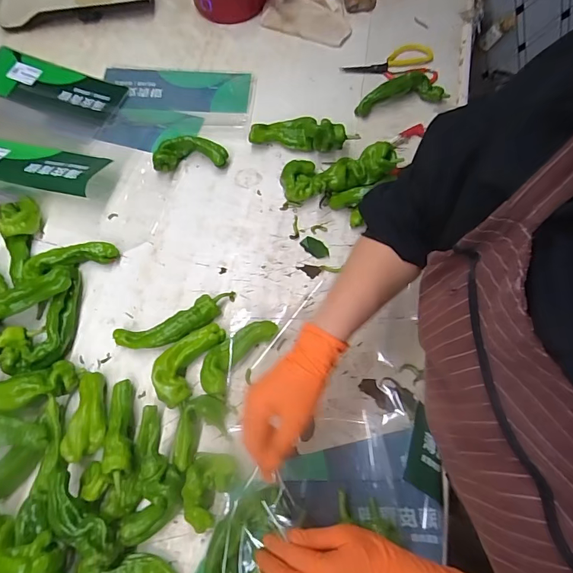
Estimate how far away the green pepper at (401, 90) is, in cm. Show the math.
Opposite edges: (354, 113), (448, 94)
Real span across the view ≈ 17.8 cm
Span in the image = √((448 - 354)² + (113 - 94)²) = 96 px
Focal length ≈ 390 px
Distance from the camera = focal length × real span / span in the image = 390 × 17.8 / 96 = 72.3 cm
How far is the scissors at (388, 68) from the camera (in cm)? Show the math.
Opposite edges: (340, 68), (437, 76)
Real span across the view ≈ 19.3 cm
Span in the image = √((437 - 340)² + (76 - 68)²) = 97 px
Distance from the camera = focal length × real span / span in the image = 390 × 19.3 / 97 = 77.6 cm
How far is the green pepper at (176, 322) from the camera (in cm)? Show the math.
Opposite edges: (115, 342), (235, 295)
Real span across the view ≈ 19.1 cm
Span in the image = √((235 - 115)² + (342 - 295)²) = 129 px
Distance from the camera = focal length × real span / span in the image = 390 × 19.1 / 129 = 57.7 cm
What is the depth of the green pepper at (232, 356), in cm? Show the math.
Opposite edges: (267, 320), (208, 395)
Real span across the view ≈ 13.5 cm
Span in the image = √((267 - 208)² + (395 - 320)²) = 95 px
Distance from the camera = focal length × real span / span in the image = 390 × 13.5 / 95 = 55.4 cm
